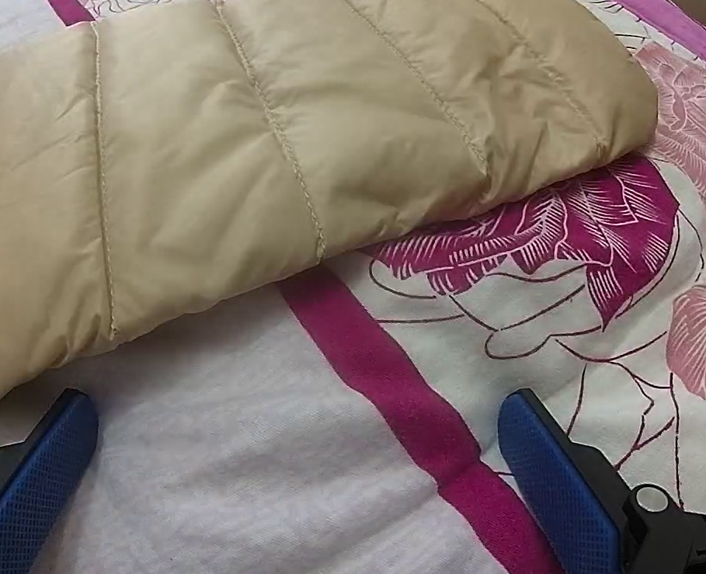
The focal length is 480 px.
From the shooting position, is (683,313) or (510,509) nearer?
(510,509)

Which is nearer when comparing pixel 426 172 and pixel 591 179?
pixel 426 172

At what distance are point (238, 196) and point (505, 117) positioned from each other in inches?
3.07

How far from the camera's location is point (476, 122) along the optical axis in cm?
12.2

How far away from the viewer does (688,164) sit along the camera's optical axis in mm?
147

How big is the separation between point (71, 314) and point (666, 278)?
0.15 metres

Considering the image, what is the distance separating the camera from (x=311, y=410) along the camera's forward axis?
3.76 inches

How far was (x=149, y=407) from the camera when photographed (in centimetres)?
9.2

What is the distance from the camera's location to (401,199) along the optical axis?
0.11 meters

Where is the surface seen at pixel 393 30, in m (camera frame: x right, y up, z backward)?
(0.015, 0.081, -0.138)

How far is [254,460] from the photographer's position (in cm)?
8.9

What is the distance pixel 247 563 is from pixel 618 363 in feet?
0.32

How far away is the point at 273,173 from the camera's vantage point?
0.344 ft

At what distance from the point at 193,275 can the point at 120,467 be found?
0.04m

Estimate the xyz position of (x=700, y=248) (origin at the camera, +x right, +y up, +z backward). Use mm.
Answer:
(116, 11, -129)

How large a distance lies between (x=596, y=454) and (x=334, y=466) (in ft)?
0.17

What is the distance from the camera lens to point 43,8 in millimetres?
197

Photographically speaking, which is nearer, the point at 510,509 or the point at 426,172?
the point at 510,509

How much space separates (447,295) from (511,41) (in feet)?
0.31

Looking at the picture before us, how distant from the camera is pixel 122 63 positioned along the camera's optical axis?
0.12 meters

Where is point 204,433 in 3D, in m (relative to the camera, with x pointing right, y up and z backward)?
(-0.029, -0.030, -0.090)

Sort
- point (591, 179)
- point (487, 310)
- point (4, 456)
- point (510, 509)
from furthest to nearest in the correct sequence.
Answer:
point (591, 179) → point (487, 310) → point (510, 509) → point (4, 456)

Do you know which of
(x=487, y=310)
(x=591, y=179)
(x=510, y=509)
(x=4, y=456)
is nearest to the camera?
(x=4, y=456)
